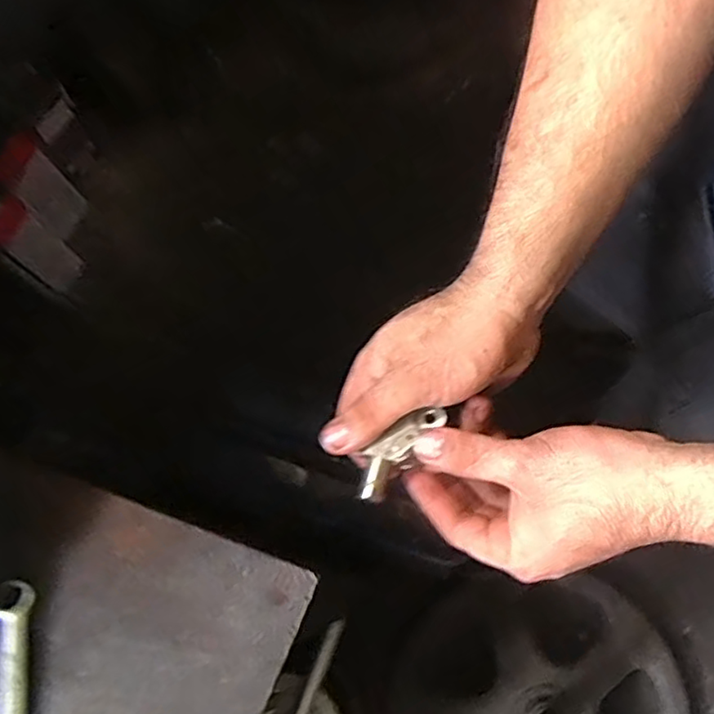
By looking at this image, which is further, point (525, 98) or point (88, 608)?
point (88, 608)

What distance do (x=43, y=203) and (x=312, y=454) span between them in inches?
28.13

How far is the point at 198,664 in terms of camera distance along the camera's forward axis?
0.354 metres

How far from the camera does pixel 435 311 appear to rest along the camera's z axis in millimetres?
318

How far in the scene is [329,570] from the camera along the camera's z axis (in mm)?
1018

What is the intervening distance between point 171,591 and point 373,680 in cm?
83.6

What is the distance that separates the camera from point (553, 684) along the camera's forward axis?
93.3 cm

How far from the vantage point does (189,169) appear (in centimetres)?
151.0

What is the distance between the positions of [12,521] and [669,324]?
481 mm

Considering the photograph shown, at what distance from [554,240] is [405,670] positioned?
0.980 metres

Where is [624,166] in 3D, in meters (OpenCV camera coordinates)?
(0.129, -0.091, 0.304)

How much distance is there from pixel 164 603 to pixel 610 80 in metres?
0.356

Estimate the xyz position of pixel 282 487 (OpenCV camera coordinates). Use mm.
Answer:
(-123, 220, 1073)

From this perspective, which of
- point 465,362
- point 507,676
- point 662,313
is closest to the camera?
point 465,362

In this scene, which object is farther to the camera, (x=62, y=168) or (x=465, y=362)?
(x=62, y=168)

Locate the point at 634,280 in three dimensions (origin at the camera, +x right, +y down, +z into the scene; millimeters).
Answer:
(236, -64, 530)

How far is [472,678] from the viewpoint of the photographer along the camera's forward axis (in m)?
1.017

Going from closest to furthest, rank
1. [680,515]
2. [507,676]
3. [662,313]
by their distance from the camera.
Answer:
1. [680,515]
2. [662,313]
3. [507,676]

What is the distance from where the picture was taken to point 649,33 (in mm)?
282

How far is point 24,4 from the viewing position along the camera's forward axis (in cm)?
115.3

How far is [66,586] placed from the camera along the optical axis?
371 mm

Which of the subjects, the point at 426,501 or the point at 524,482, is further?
the point at 426,501

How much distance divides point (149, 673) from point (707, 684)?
1.078m
